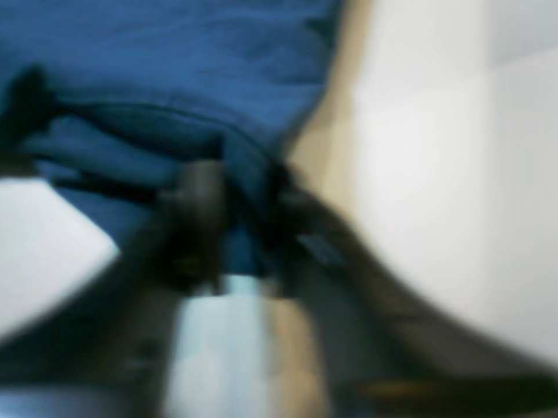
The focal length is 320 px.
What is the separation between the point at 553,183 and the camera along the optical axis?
0.513 feet

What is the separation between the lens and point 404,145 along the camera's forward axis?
0.163m

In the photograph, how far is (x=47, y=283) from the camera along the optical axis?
14.1cm

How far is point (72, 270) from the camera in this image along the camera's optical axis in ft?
0.465

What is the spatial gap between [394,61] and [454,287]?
119mm

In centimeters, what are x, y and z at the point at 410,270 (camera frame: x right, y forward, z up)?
(5.6, 14.5, -2.7)

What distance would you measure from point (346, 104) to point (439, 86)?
4.9 cm

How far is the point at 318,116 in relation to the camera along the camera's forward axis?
0.537 ft

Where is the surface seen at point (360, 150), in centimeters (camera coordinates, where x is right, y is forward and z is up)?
(4.0, 16.2, 2.9)

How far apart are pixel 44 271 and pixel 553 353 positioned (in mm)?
223

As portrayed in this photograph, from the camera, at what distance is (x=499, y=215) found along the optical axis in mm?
152

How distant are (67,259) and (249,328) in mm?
93

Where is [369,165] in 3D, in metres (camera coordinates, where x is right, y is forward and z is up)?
(0.043, 0.160, 0.021)

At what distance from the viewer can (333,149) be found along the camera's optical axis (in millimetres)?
162

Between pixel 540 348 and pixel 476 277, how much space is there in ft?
0.112

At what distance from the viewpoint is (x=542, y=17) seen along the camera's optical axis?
18.6cm

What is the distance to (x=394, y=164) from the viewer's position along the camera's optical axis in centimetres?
16.0

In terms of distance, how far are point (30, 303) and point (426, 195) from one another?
192 millimetres
